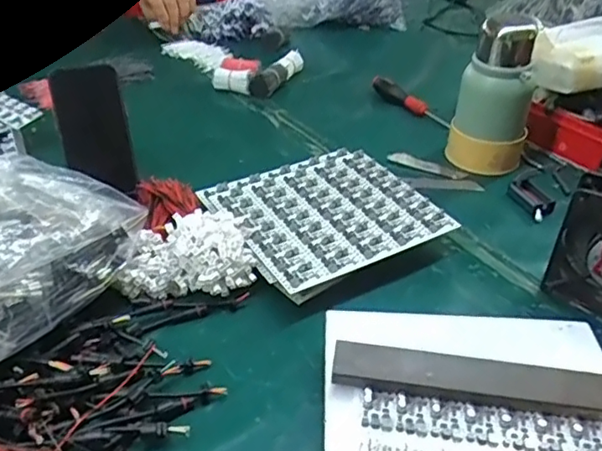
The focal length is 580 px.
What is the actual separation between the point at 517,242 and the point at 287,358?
29.8 cm

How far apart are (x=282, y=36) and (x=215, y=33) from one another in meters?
0.128

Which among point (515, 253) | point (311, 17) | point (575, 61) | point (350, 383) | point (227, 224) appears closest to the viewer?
point (350, 383)

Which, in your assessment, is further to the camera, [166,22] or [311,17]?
[311,17]

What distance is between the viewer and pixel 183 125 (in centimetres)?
80.7

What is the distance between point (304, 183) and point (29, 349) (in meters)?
0.320

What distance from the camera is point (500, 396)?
16.04 inches

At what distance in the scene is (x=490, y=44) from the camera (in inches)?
25.90

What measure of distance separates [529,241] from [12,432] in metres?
0.518

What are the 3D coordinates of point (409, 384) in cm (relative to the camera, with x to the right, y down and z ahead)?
(7.6, 11.2, 41.1)

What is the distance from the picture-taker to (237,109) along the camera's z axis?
0.856 meters

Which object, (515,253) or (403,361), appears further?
(515,253)

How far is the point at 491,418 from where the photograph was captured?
0.405 meters

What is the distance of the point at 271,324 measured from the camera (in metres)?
0.530

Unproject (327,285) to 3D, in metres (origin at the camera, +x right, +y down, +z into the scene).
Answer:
(0.024, 0.055, 0.538)

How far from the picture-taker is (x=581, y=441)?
0.394 metres

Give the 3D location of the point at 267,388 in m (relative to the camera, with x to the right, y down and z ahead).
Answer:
(-0.027, 0.131, 0.468)

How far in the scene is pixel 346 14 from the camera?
1111 millimetres

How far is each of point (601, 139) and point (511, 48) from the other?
172mm

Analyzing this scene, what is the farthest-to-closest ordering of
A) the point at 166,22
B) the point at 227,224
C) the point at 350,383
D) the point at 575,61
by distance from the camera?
the point at 166,22 → the point at 575,61 → the point at 227,224 → the point at 350,383

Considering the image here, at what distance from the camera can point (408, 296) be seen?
0.552 m

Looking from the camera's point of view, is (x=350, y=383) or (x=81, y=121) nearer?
(x=350, y=383)

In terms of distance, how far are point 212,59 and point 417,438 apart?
29.22 inches
